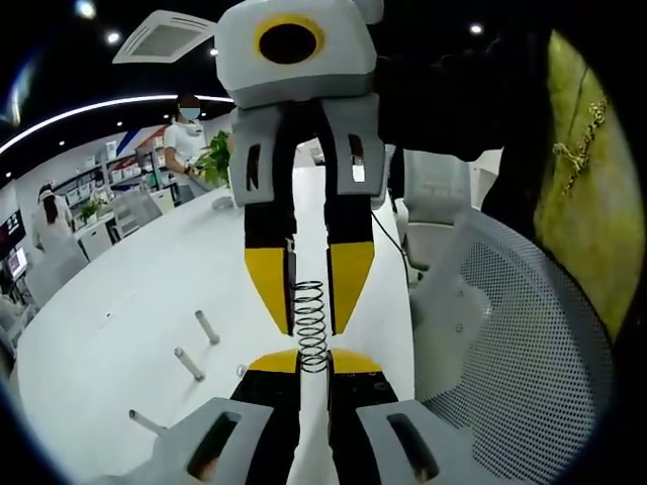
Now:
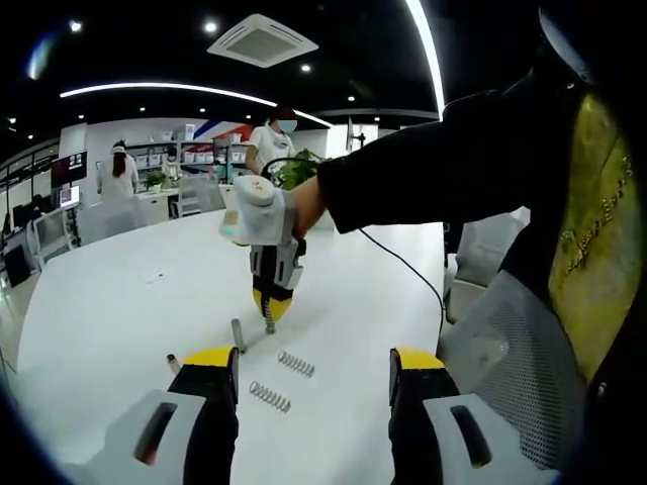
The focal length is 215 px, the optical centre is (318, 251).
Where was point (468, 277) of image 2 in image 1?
[421, 218]
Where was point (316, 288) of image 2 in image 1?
hidden
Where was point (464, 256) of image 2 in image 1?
[412, 198]
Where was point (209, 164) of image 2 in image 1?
[138, 175]
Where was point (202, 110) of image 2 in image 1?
[119, 124]
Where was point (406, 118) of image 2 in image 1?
hidden
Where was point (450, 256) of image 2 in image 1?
[397, 201]
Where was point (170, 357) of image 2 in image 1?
[132, 412]
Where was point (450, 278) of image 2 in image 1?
[403, 223]
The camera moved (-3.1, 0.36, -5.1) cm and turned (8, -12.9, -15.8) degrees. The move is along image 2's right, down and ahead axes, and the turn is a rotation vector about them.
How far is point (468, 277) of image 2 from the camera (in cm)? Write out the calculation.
In image 1: (421, 218)
Lens distortion: too large to triangulate
Estimated depth ≈ 109.8 cm
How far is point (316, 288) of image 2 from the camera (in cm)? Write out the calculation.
In image 1: hidden, so can't triangulate
Estimated depth ≈ 45.9 cm
